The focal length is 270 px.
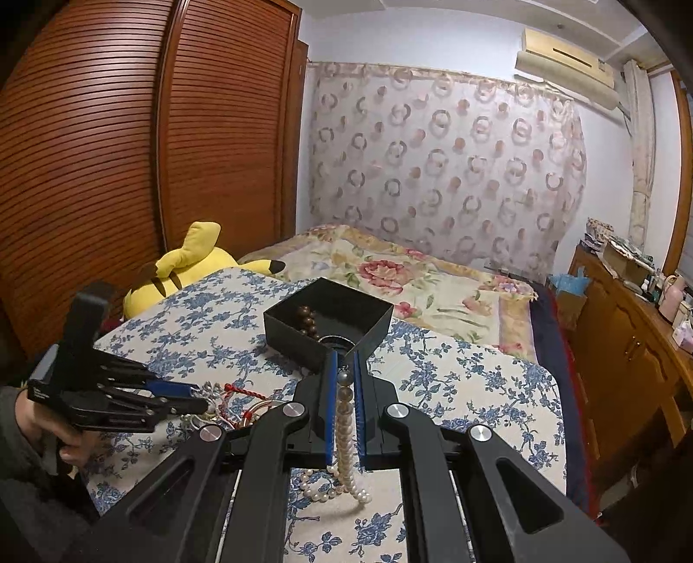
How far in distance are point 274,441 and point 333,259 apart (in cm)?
123.2

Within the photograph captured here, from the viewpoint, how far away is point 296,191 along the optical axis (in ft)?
7.53

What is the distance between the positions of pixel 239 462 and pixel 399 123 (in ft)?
7.29

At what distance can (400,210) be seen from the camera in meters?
2.08

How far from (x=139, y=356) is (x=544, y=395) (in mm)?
594

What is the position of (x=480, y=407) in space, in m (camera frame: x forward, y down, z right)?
(0.281, 0.144, 0.169)

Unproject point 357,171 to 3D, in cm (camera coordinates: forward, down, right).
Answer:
(207.4, -100.9, 9.6)

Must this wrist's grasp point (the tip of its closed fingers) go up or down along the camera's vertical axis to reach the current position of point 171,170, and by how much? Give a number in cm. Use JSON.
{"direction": "up", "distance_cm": 47.2}

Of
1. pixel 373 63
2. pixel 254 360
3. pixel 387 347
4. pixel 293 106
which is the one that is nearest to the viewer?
pixel 254 360

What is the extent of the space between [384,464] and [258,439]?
1.47 inches

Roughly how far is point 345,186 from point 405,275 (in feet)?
4.22

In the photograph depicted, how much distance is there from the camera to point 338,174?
215.1 centimetres

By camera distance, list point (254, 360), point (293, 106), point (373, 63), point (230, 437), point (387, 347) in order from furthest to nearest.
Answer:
1. point (373, 63)
2. point (293, 106)
3. point (387, 347)
4. point (254, 360)
5. point (230, 437)

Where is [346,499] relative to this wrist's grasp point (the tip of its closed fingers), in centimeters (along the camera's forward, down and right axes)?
(5.6, 14.9, -0.1)

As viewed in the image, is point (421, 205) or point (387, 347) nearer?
point (387, 347)

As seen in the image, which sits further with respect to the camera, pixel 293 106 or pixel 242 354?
pixel 293 106

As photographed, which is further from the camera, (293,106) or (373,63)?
(373,63)

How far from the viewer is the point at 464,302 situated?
1058 millimetres

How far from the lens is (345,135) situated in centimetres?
196.4

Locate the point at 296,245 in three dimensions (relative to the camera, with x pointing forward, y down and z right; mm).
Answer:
(1330, -237, -252)

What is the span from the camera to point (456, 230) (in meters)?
1.94

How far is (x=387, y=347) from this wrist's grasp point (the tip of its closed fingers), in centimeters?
25.7

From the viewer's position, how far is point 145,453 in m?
0.18

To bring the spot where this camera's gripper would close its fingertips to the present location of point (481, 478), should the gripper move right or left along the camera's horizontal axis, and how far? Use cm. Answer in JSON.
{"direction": "right", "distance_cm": 3.3}

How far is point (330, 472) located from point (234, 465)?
19.0 centimetres

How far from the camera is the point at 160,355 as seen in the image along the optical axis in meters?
0.31

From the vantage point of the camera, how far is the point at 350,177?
83.52 inches
